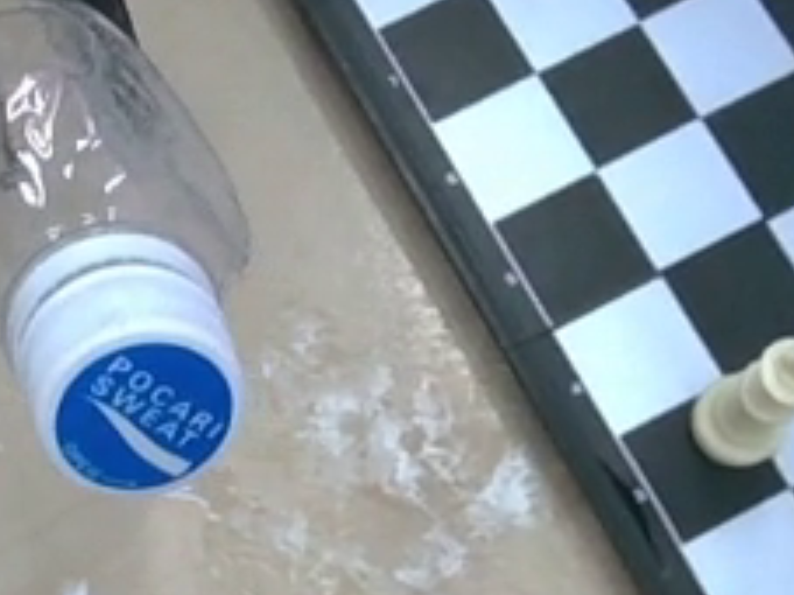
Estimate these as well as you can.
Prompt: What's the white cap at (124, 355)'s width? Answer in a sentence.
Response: A gripper closing on the white cap at (124, 355) needs an opening of about 2.7 cm.

